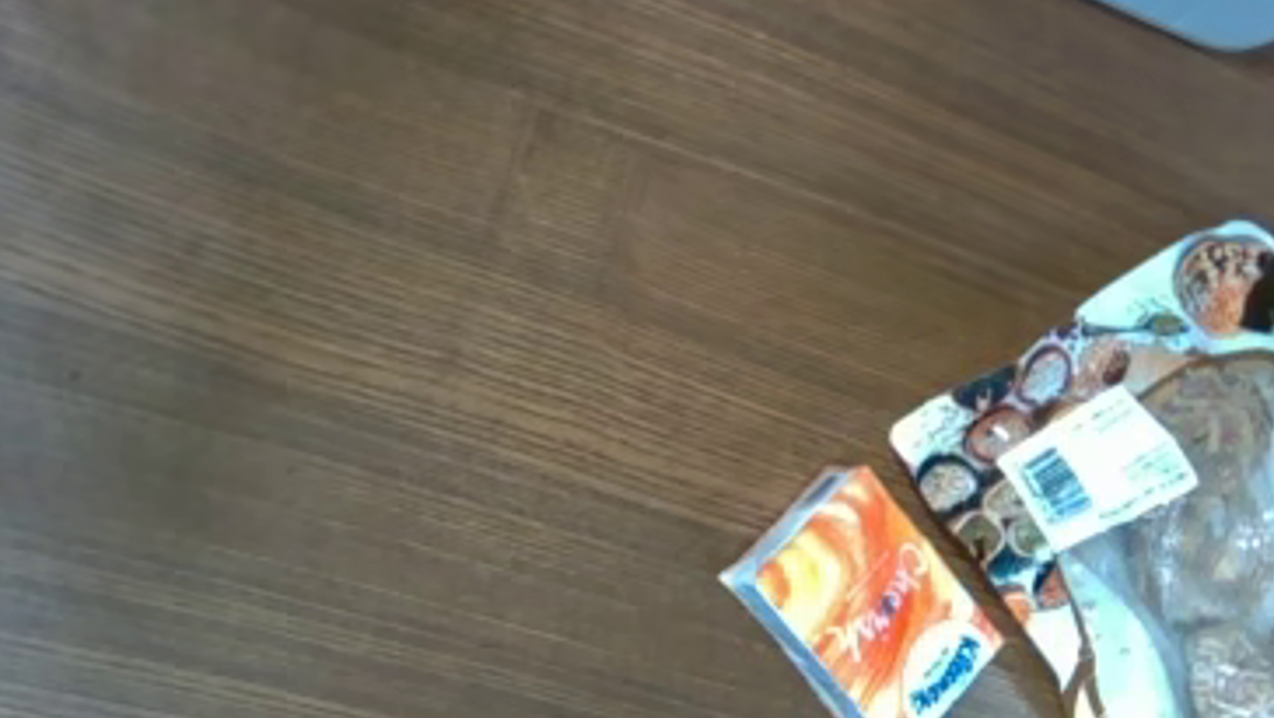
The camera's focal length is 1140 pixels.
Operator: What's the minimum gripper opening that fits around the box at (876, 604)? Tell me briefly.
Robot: About 2.9 inches.
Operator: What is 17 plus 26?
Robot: 43
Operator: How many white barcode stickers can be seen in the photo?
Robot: Just one
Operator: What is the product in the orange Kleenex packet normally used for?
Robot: Tissues are normally used for wiping the nose, face or hands.
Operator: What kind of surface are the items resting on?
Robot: They are resting on a brown surface with a wood-grain pattern.
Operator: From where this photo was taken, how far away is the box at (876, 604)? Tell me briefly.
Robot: About 12.9 inches.
